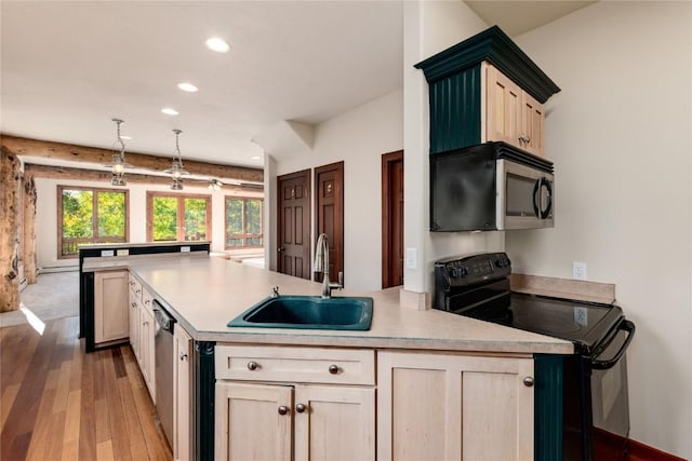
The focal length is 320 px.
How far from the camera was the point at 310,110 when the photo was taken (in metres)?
3.59

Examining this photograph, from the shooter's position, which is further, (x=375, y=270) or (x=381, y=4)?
(x=375, y=270)

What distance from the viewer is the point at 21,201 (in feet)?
21.2

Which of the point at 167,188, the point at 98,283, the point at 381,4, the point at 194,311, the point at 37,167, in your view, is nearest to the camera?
the point at 194,311

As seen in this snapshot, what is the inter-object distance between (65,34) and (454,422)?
317cm

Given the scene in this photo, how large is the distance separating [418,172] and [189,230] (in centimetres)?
996

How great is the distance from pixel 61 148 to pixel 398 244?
531cm

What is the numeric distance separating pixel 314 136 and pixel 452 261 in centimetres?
295

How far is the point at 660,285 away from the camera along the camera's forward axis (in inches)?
67.8

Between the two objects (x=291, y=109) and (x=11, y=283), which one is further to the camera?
(x=11, y=283)

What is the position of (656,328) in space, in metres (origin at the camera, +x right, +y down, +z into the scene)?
(1.66, 0.52, 1.73)

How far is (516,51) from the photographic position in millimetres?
1577

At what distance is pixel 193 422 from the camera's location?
1.38 metres

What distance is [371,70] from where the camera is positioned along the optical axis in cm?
267

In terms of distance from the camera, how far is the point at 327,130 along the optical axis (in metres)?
3.92

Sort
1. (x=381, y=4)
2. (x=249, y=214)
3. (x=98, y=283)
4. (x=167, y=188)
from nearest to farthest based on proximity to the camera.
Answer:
1. (x=381, y=4)
2. (x=98, y=283)
3. (x=167, y=188)
4. (x=249, y=214)

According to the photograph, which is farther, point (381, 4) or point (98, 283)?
point (98, 283)

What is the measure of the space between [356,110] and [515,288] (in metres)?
2.36

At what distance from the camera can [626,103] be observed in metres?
1.82

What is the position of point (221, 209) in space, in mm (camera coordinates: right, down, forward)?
(-4103, -675, 10672)

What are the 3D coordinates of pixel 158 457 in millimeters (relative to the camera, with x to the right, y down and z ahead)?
(-1049, 1270, 1816)

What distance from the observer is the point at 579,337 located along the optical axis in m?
1.24

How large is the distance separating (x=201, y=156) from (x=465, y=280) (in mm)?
5741
